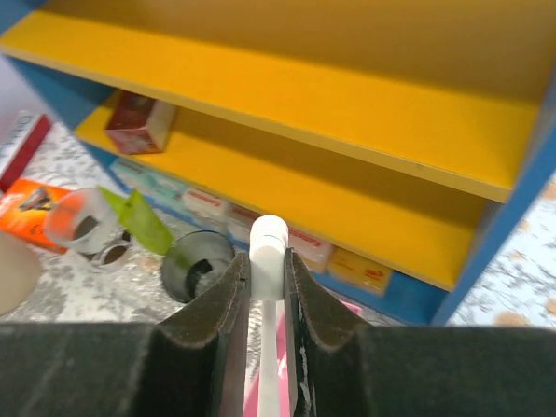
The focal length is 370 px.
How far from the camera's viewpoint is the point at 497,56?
23.3 centimetres

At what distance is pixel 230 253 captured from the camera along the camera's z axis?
38.8 centimetres

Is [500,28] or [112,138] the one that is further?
[112,138]

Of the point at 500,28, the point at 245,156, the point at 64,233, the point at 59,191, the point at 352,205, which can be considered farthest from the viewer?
the point at 59,191

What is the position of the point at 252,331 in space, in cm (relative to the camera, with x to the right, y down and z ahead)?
(-3.1, 14.9, 44.0)

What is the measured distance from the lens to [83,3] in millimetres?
388

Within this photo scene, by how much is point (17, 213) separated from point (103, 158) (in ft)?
0.643

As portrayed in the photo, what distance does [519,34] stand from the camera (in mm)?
239

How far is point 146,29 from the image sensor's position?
33.4cm

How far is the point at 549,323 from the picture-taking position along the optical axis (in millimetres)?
391

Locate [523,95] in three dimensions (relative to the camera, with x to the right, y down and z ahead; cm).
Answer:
(14.2, -6.5, 21.4)

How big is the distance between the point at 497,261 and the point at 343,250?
0.607ft

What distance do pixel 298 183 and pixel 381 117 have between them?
0.158 meters

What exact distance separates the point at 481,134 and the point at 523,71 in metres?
0.058

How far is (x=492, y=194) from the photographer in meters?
0.191

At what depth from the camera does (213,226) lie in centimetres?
50.2

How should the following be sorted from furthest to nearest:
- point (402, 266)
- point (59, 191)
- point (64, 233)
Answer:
point (59, 191), point (64, 233), point (402, 266)

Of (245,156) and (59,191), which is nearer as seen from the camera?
(245,156)

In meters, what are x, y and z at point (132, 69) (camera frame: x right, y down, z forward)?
(-0.121, -0.115, 0.302)

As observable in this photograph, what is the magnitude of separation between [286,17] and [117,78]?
149 mm

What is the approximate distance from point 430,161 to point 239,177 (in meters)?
0.228

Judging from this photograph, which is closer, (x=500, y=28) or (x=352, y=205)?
(x=500, y=28)

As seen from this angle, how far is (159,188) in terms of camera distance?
0.533m
